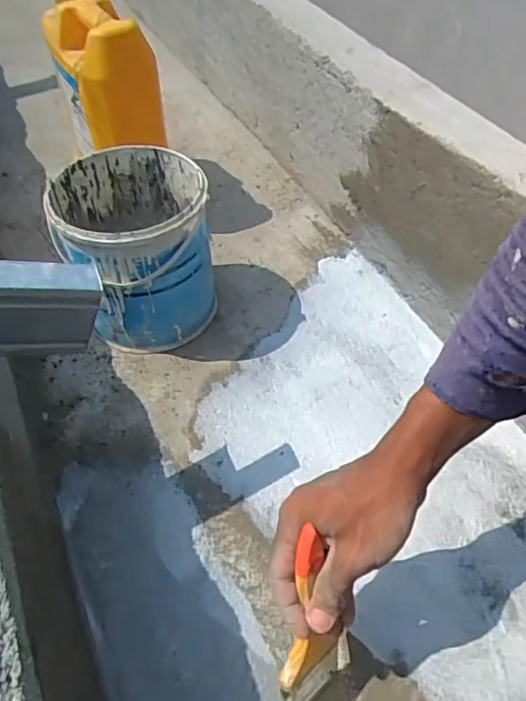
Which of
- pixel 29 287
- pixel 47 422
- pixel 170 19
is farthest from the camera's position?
pixel 170 19

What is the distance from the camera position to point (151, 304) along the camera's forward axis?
645mm

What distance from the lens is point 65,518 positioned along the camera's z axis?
0.57m

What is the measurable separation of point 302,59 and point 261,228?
24.0cm

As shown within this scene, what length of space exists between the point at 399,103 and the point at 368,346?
0.961ft

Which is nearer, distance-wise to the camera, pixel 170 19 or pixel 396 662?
pixel 396 662

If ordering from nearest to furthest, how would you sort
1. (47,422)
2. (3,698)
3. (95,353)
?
(3,698) < (47,422) < (95,353)

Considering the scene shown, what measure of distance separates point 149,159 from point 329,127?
266 millimetres

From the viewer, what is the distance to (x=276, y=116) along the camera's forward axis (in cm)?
90.5

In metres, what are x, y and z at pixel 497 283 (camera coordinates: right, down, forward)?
(0.148, -0.042, 0.350)

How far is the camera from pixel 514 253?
34.2cm

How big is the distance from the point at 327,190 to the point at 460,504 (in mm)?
494

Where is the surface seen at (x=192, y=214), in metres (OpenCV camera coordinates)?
(-0.076, -0.146, 0.593)

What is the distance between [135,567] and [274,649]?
15.2 cm

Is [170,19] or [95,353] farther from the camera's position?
[170,19]

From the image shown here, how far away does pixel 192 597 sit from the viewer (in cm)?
52.0

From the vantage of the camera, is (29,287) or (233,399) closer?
(29,287)

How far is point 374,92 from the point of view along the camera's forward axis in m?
0.67

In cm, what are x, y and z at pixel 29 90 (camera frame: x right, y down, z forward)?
(-46.7, -51.9, 110.8)

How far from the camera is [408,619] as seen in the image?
1.683ft

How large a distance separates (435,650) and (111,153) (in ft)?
2.07

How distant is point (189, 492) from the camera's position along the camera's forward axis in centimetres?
58.9

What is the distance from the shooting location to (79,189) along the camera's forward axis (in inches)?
26.31
